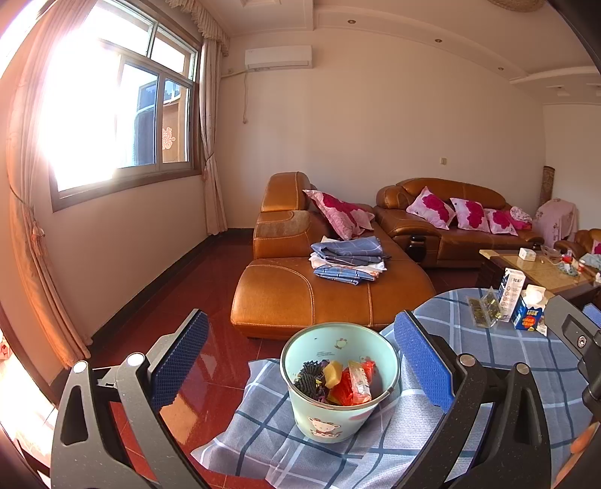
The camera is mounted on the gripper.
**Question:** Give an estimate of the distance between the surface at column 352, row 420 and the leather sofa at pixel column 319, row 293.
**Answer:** about 0.71 meters

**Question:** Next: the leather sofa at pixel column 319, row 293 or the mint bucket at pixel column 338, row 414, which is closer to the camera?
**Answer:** the mint bucket

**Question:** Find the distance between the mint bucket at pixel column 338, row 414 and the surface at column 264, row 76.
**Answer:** about 3.08 meters

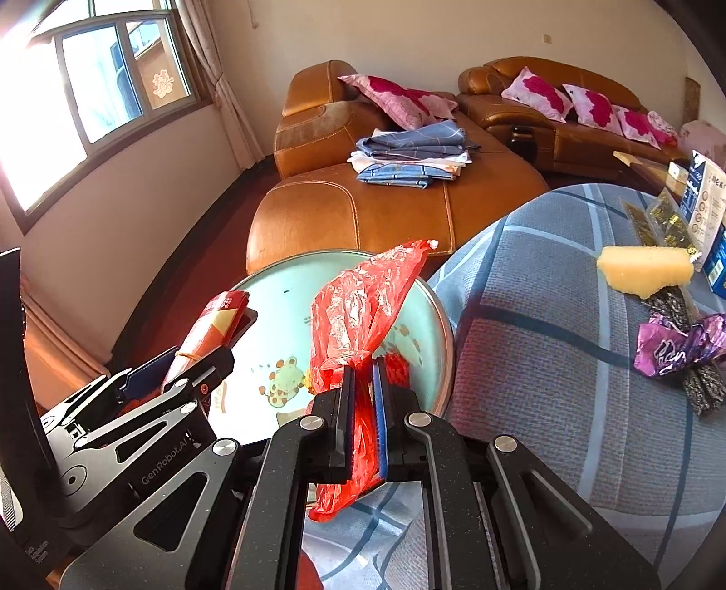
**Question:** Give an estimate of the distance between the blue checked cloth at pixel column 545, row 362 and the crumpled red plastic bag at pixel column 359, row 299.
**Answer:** about 0.11 meters

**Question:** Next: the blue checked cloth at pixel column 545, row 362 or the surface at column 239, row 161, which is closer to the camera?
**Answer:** the blue checked cloth at pixel column 545, row 362

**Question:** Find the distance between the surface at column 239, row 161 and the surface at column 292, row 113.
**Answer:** about 1.38 meters

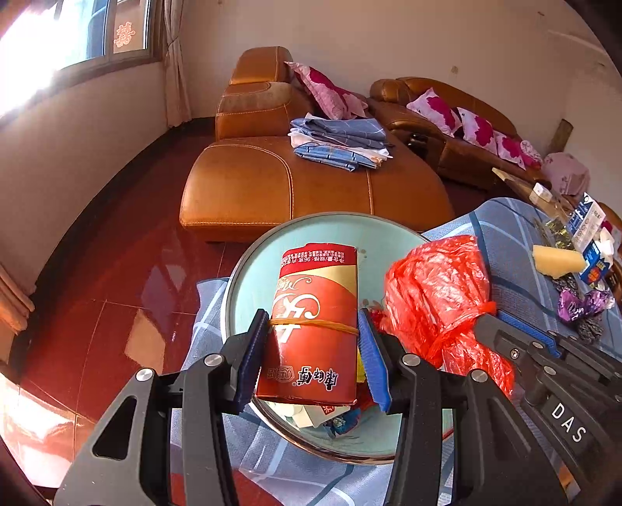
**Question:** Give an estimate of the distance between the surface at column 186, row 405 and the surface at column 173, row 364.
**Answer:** about 0.78 meters

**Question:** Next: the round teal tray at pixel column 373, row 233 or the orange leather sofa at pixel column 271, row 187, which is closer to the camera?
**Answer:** the round teal tray

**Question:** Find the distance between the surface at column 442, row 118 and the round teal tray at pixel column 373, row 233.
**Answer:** about 2.05 meters

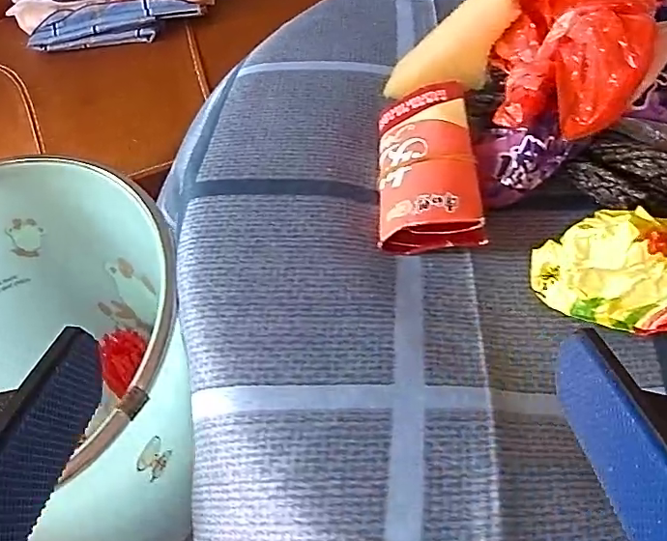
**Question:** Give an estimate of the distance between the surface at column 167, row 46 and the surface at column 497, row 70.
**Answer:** about 0.67 meters

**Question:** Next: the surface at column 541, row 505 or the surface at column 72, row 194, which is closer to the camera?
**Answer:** the surface at column 541, row 505

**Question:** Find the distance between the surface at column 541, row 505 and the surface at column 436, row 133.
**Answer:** about 0.16 meters

